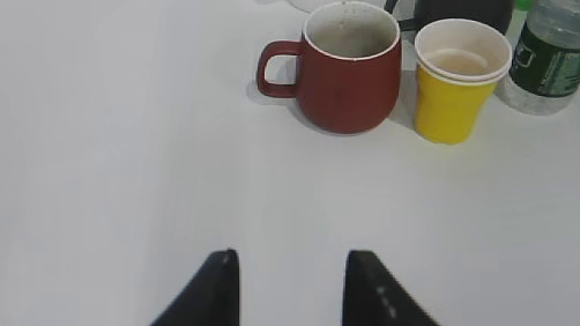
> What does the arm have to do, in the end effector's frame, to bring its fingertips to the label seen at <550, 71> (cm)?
21.4 to the right, 3.6 down and 35.0 forward
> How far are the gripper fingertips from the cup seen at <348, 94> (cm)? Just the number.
33.4
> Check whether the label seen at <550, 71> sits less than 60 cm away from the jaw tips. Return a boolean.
true
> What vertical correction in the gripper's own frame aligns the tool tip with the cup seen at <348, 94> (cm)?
4.9 down
